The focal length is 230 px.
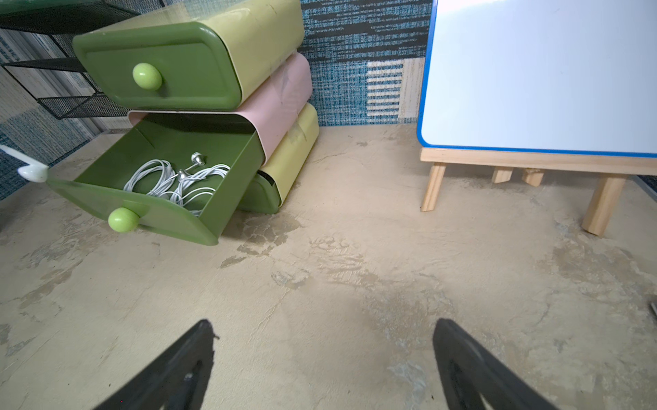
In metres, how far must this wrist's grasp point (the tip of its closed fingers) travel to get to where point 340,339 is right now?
0.16

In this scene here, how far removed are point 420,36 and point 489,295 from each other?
41.9cm

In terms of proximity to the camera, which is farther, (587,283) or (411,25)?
(411,25)

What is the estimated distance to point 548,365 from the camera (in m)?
0.20

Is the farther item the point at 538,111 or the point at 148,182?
the point at 148,182

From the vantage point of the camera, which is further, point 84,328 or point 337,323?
point 84,328

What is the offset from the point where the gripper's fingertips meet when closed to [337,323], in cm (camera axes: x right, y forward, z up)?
(1.3, 14.6, -6.7)

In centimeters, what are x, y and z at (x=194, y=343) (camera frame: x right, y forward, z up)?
(-4.6, 8.2, -4.7)

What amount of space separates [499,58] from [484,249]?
0.19 metres

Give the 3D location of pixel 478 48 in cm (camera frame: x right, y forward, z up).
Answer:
(15.7, 23.5, 14.8)

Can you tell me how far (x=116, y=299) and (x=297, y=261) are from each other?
0.771 feet

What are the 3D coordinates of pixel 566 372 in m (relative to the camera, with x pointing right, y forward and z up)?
(0.203, 0.194, -0.133)

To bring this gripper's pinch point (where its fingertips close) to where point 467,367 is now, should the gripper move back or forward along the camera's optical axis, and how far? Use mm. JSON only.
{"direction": "back", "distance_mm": 20}

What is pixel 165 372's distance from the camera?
6.8cm

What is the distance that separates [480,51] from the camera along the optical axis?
0.23m

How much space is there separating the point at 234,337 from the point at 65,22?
0.62 m

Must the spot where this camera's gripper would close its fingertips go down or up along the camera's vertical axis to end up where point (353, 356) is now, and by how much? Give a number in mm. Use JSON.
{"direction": "down", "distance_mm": 86}

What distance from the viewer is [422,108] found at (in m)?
0.27

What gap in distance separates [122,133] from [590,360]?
969mm

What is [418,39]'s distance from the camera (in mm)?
427

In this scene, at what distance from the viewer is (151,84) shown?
0.24 meters

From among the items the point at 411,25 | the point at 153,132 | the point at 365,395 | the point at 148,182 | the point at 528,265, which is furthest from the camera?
the point at 411,25

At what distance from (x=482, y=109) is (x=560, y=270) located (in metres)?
0.18

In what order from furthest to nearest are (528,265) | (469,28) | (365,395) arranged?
(528,265) > (469,28) > (365,395)

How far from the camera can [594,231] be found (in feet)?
0.87

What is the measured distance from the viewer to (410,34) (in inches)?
16.73

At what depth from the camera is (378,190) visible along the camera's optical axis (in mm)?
365
